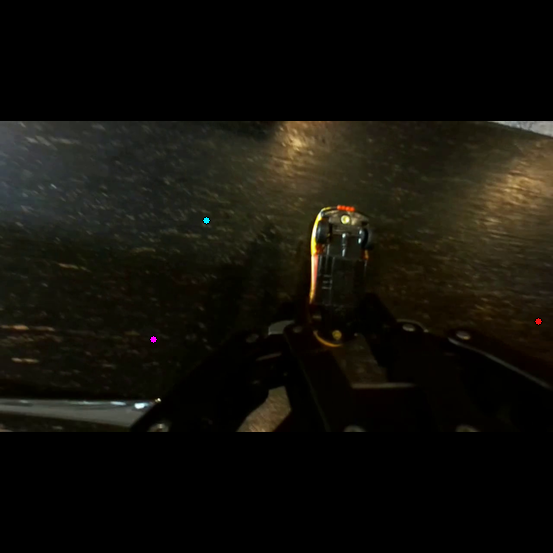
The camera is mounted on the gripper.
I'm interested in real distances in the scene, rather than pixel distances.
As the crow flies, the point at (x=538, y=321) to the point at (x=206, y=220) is 22.7 centimeters.
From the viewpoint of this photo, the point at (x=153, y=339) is 16.4 centimeters away.
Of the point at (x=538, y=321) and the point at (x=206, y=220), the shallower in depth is the point at (x=206, y=220).
